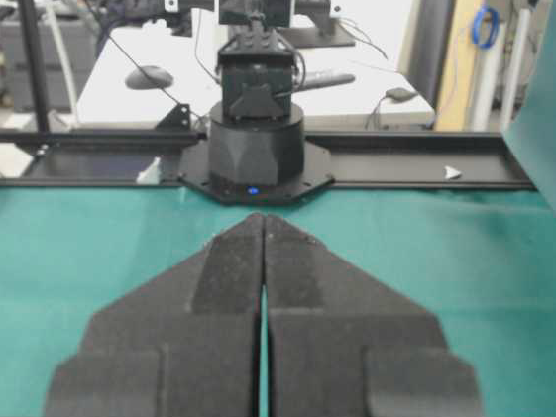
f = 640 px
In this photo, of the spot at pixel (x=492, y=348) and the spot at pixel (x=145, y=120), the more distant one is the spot at pixel (x=145, y=120).
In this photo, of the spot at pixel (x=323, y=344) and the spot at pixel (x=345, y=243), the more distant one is the spot at pixel (x=345, y=243).
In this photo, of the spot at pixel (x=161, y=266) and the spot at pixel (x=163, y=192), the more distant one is the spot at pixel (x=163, y=192).
